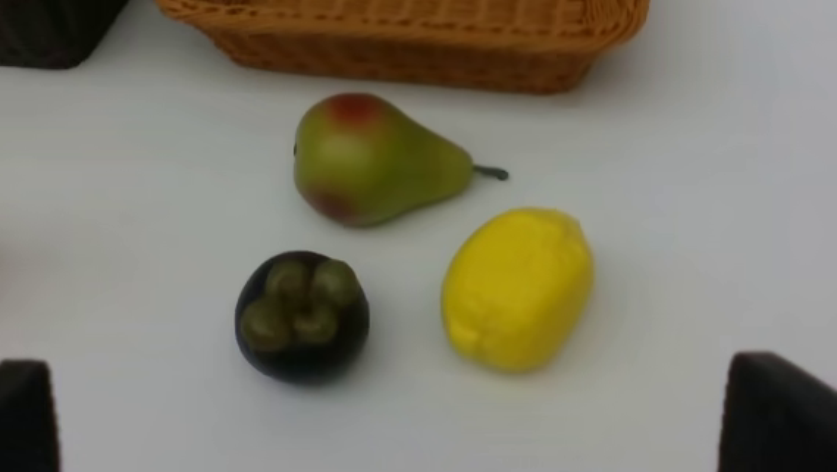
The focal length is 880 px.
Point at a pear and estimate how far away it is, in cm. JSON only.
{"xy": [369, 163], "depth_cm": 45.2}
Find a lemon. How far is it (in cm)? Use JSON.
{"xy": [519, 281], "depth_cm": 39.8}
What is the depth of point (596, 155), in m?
0.509
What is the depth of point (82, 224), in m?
0.508
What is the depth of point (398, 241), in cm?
47.6
